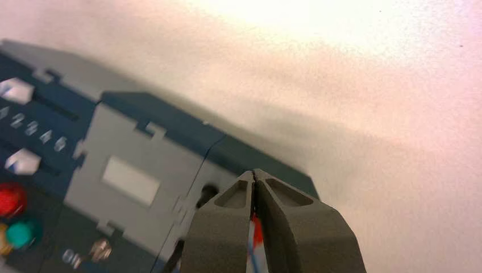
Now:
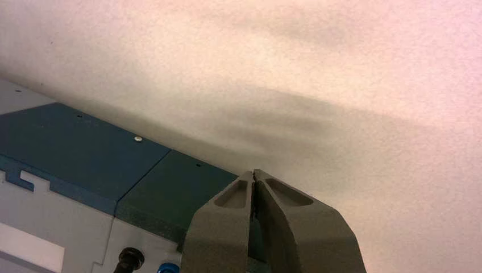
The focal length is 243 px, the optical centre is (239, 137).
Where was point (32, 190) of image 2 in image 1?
[152, 135]
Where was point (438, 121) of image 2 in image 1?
[420, 127]
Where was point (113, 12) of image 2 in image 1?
[200, 38]
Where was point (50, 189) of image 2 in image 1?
[165, 135]
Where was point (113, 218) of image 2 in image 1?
[204, 158]
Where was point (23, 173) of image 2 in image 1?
[150, 123]
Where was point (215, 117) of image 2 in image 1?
[261, 114]
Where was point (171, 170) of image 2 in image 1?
[232, 143]
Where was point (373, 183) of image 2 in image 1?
[375, 172]
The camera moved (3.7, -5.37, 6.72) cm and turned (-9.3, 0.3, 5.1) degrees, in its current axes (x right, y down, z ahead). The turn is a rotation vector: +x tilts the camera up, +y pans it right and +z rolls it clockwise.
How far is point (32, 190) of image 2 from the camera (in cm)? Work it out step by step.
In image 1: (152, 135)
Lens distortion: small
Corrected for the turn = (152, 135) rotated by (9.3, -0.3, -5.1) degrees = (148, 103)
Parallax in x = 148 - 32 = 116 px
Pixels from centre = 148 - 239 = -91 px
Depth = (focal length · move right - pixels from centre · move ahead) / parallax = (243 · 3.7 - (-91) · 6.72) / 116 = (899.1 - (-611.52)) / 116 = 1510.62 / 116 = 13.0 cm
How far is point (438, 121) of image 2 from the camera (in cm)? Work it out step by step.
In image 1: (420, 127)
Lens distortion: small
Corrected for the turn = (420, 127) rotated by (9.3, -0.3, -5.1) degrees = (419, 70)
Parallax in y = 70 - 121 = -51 px
Pixels from centre = 70 - 137 = -67 px
Depth = (focal length · move down - pixels from centre · move ahead) / parallax = (243 · (-5.37) - (-67) · 6.72) / (-51) = (-1304.91 - (-450.24)) / (-51) = -854.67 / (-51) = 16.8 cm
